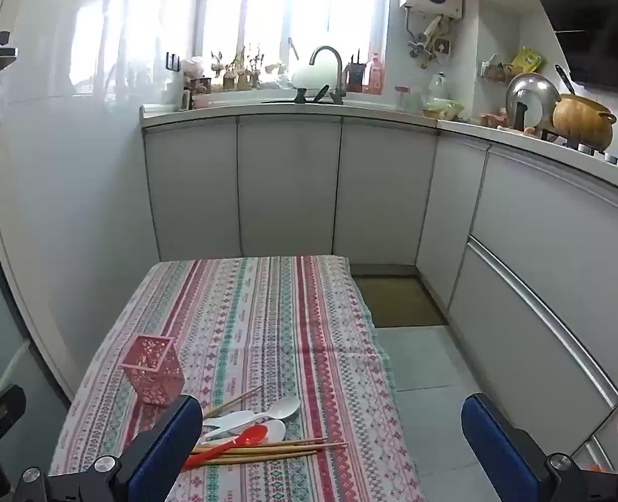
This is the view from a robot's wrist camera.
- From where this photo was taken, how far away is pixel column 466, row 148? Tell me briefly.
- About 0.979 meters.
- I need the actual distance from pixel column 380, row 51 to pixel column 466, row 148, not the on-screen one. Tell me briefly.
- Around 1.001 meters.
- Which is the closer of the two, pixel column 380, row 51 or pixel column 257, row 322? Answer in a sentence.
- Pixel column 257, row 322 is closer.
